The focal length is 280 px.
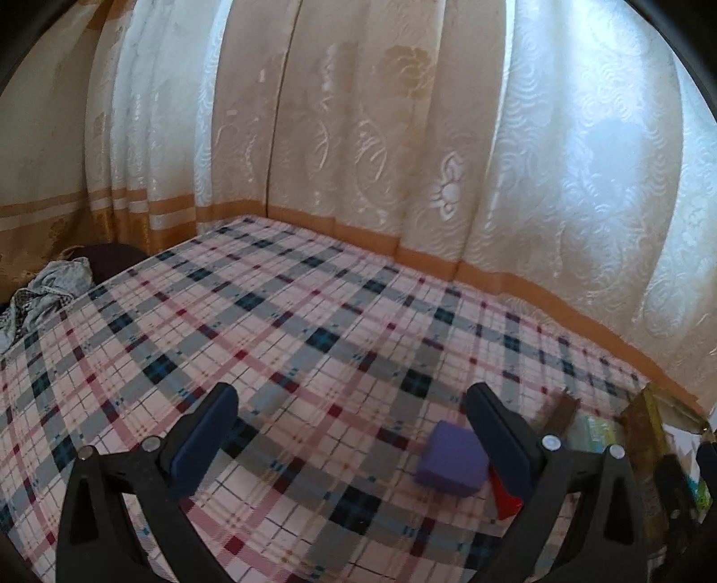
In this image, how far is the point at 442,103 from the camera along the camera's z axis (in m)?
0.226

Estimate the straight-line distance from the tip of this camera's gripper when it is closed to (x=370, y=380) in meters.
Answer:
0.071

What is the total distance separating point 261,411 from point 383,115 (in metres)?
0.334

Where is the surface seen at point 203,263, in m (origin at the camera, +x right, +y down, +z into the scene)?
(-0.176, -0.052, 0.292)

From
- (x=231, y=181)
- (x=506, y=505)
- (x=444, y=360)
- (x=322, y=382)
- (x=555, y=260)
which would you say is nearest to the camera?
(x=506, y=505)

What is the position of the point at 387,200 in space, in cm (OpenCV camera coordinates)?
(4.8, -13.7, 33.5)

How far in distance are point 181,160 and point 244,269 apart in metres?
0.335

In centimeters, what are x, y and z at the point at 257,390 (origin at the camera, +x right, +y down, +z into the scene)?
(-6.3, 5.7, 17.3)

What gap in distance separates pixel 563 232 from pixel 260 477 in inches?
15.62

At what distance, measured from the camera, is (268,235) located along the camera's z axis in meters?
0.379

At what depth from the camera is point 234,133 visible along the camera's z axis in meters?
0.341

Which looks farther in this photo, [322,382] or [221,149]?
[221,149]

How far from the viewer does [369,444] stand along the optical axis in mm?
154

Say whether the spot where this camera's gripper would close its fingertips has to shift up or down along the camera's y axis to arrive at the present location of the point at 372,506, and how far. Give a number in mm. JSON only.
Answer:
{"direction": "down", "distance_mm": 75}

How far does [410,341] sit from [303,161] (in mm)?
288

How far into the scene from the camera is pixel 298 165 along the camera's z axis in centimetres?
35.4

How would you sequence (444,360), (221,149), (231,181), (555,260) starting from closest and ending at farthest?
1. (444,360)
2. (555,260)
3. (221,149)
4. (231,181)

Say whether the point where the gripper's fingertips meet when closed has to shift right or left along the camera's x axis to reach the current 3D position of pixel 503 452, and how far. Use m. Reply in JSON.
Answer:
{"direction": "right", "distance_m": 0.050}

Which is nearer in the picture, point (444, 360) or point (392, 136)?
point (444, 360)

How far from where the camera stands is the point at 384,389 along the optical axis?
19.2 centimetres

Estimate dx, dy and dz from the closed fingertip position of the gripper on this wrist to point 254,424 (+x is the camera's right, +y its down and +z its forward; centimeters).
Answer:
(-5.9, 3.8, 2.1)

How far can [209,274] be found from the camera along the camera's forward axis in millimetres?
275

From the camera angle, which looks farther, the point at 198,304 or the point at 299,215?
the point at 299,215

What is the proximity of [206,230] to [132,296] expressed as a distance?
0.259 metres

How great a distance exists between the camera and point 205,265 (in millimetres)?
289

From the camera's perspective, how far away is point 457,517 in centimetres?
11.6

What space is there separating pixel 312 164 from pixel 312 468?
36.0 centimetres
